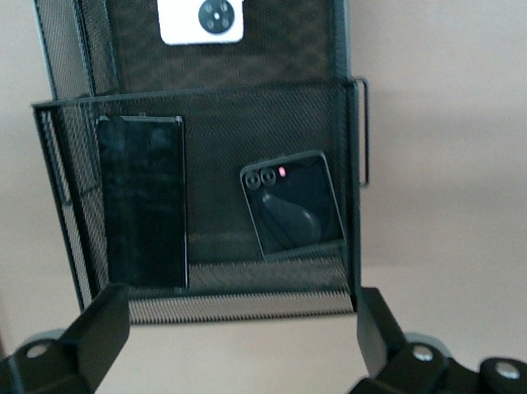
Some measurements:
the phone located at (141, 148) grasp width ... 7.0 centimetres
the phone located at (141, 148) observed depth ... 31.4 centimetres
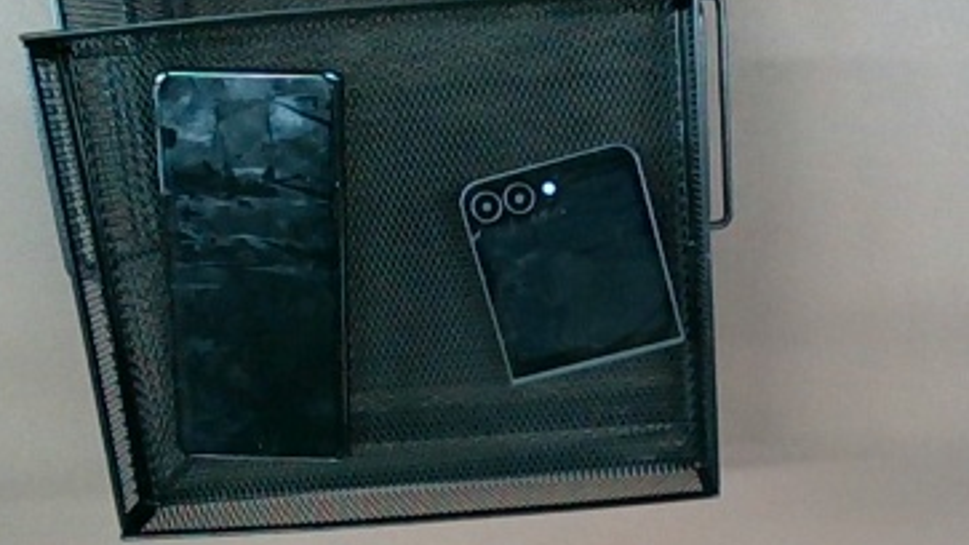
the phone located at (252, 142) observed depth ... 39.2 centimetres
